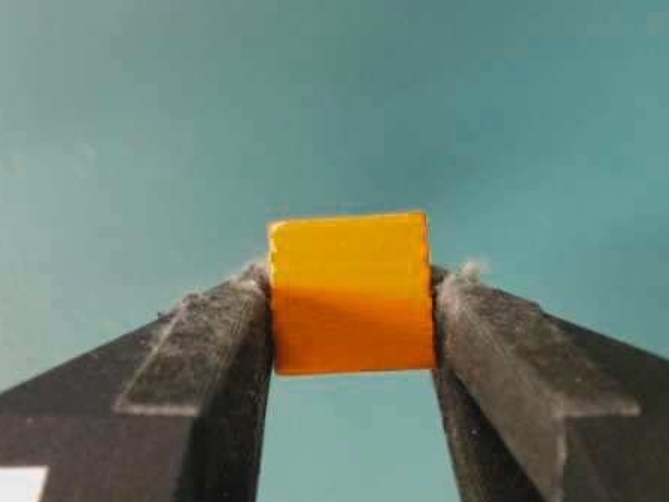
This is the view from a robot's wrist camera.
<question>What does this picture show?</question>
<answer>A close-up of two dark, fuzzy-edged gripper fingers holding a yellow-orange block in front of a plain teal background.</answer>
<question>Along the viewing direction, how far away is the orange block at <350, 292>? Give it in mm.</question>
<answer>132 mm.</answer>
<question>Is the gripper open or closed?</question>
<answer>The gripper is closed on an object, with its fingers held apart by it.</answer>
<question>what is distance between the orange block at <350, 292> and pixel <428, 495>
Give it in mm.</question>
<answer>126 mm.</answer>
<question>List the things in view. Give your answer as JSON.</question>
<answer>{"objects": ["orange block", "dark gripper fingers", "plain teal surface"]}</answer>
